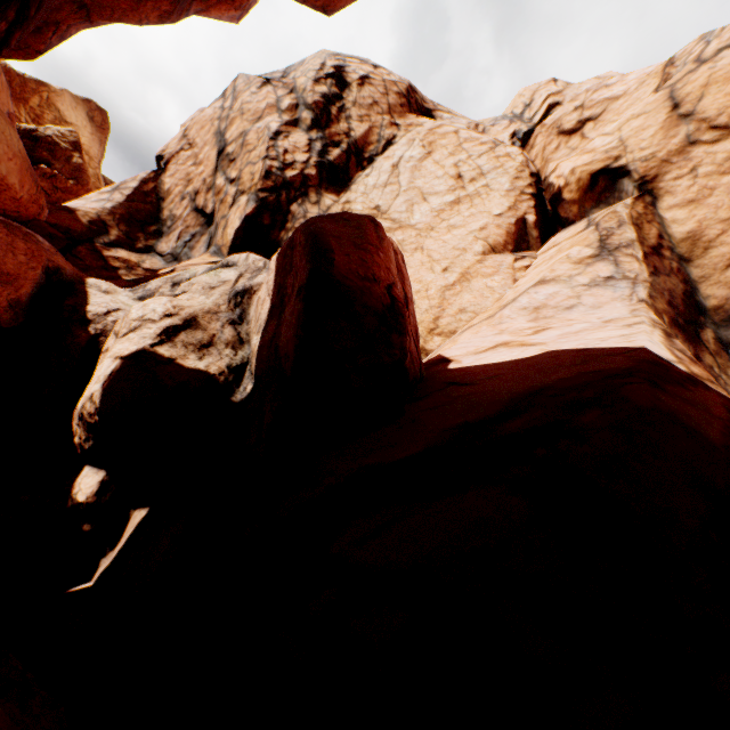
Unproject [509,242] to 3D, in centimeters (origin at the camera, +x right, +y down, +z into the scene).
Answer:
(619, -526, 1565)

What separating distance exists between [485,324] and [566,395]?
646 centimetres

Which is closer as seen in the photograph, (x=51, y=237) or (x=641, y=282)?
(x=641, y=282)

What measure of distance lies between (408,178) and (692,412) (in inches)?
744

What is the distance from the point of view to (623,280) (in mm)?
10133

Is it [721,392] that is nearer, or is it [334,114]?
[721,392]

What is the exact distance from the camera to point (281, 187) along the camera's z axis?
61.3ft

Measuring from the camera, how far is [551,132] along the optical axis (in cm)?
1973

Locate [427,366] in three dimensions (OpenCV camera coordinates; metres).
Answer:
(1.32, 0.04, 7.73)

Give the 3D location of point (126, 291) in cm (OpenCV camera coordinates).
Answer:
(-762, -234, 1163)

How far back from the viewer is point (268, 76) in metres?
25.3

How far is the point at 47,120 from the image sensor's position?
50.6 metres

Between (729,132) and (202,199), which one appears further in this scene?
(202,199)

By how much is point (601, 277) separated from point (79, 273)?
614 inches

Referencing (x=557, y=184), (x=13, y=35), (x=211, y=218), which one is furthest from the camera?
(x=211, y=218)

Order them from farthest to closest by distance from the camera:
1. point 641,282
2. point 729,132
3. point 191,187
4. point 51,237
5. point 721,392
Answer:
point 191,187 → point 51,237 → point 729,132 → point 641,282 → point 721,392

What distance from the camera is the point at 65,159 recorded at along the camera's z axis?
42000mm

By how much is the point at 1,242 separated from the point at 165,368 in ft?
22.1

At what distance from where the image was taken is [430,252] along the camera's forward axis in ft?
50.8

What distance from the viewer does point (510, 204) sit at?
17031mm

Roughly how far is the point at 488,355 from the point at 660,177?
1195cm

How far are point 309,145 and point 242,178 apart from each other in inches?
163

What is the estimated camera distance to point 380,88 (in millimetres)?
22578
